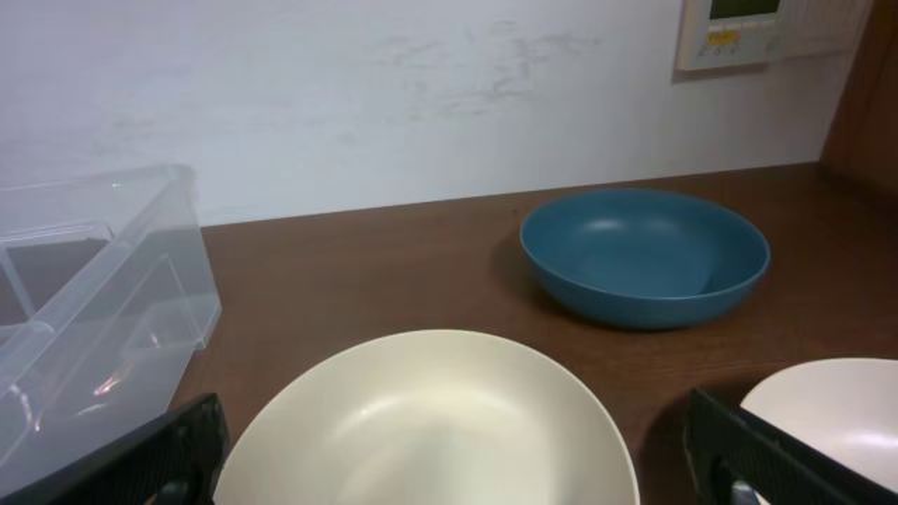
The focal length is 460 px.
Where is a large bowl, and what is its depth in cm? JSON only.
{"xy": [438, 418], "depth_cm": 29.6}
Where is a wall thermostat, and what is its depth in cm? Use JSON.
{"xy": [731, 37], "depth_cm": 55.1}
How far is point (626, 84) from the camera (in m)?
0.575
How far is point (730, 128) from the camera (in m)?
0.610
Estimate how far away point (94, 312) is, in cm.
26.2
